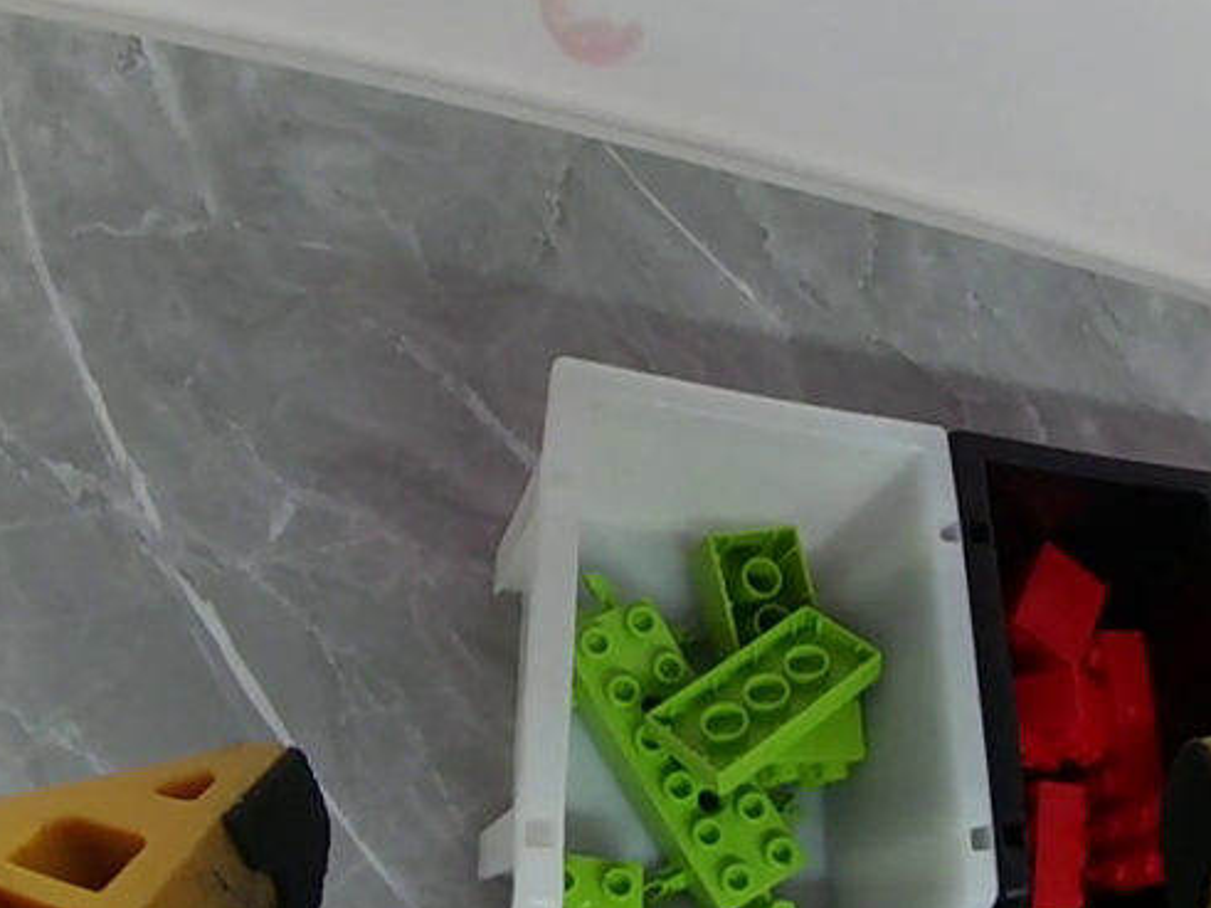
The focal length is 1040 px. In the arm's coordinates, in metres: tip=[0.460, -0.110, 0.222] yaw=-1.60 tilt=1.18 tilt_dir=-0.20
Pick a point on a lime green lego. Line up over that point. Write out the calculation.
Lime green lego: at (741, 719)
Spot straight below the gripper: (513, 895)
Gap right in the image ≈ 0.065 m
Gap up in the image ≈ 0.059 m
Image right, in the arm's axes = (cos(yaw), sin(yaw)) = (cos(-1.60), sin(-1.60)) = (-0.029, -1.000)
Image up, in the arm's axes = (-sin(yaw), cos(yaw)) = (1.000, -0.029)
Move = gap right × image right + gap up × image up = 0.065 × (-0.029, -1.000) + 0.059 × (1.000, -0.029) = (0.057, -0.067) m
Target = tip + move = (0.460, -0.110) + (0.057, -0.067) = (0.517, -0.177) m
Length of the move = √(0.057² + (-0.067)²) = 0.088 m
Lined up to begin with (within 0.02 m)? 0.088 ≥ 0.02, so no
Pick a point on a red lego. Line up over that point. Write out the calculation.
Red lego: at (1056, 605)
Spot straight below the gripper: (513, 895)
Gap right in the image ≈ 0.188 m
Gap up in the image ≈ 0.110 m
Image right, in the arm's axes = (cos(yaw), sin(yaw)) = (cos(-1.60), sin(-1.60)) = (-0.029, -1.000)
Image up, in the arm's axes = (-sin(yaw), cos(yaw)) = (1.000, -0.029)
Move = gap right × image right + gap up × image up = 0.188 × (-0.029, -1.000) + 0.110 × (1.000, -0.029) = (0.105, -0.191) m
Target = tip + move = (0.460, -0.110) + (0.105, -0.191) = (0.565, -0.301) m
Length of the move = √(0.105² + (-0.191)²) = 0.218 m
Lined up to begin with (within 0.02 m)? 0.218 ≥ 0.02, so no
